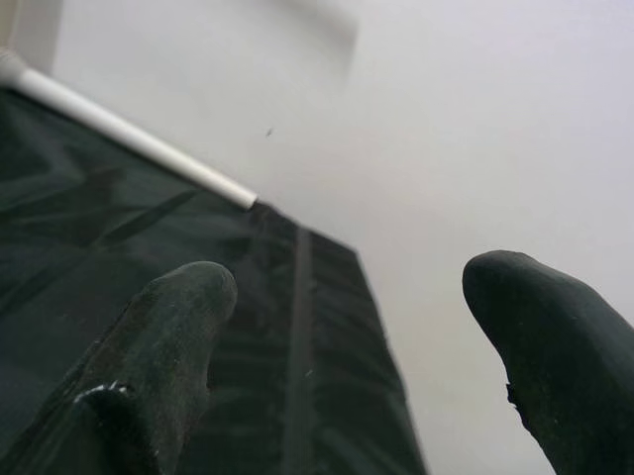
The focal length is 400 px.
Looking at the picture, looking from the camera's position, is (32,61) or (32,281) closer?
(32,281)

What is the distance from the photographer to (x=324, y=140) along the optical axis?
572 millimetres

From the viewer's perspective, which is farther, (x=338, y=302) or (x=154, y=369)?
(x=338, y=302)

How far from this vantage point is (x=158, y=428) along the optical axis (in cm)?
6.3

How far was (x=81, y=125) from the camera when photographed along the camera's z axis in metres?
0.522

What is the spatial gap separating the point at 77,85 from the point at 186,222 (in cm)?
30.1

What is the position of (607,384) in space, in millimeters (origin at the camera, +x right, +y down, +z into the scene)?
(44, 23, 60)

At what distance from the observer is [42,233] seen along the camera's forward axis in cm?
28.5

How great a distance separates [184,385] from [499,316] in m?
0.065

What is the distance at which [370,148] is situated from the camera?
1.884ft

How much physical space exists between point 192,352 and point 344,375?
0.254m

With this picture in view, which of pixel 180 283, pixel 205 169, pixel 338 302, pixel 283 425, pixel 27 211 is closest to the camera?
pixel 180 283

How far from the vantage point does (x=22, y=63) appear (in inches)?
20.92

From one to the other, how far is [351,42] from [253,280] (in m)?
0.352

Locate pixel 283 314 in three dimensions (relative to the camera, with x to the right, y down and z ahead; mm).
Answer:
(-28, 71, 350)

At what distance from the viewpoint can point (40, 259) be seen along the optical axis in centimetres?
25.8

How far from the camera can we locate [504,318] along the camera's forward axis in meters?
0.085

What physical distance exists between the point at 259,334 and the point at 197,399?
0.229m

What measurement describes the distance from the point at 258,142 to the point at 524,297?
20.92 inches

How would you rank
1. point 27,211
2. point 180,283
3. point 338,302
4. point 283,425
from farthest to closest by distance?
point 338,302
point 27,211
point 283,425
point 180,283

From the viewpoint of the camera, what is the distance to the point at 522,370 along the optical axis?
7.9 centimetres

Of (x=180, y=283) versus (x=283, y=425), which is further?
(x=283, y=425)

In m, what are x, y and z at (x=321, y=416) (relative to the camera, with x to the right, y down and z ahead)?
(0.003, 0.116, 0.254)
